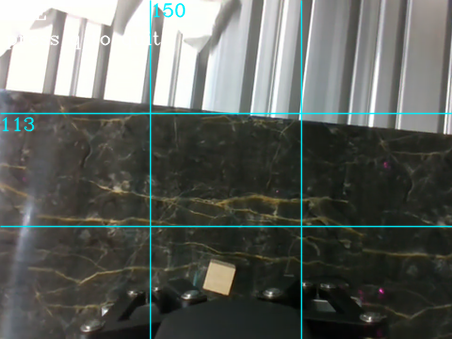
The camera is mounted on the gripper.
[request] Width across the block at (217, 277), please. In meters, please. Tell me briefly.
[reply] Side to side, the width of the block at (217, 277) is about 0.021m.
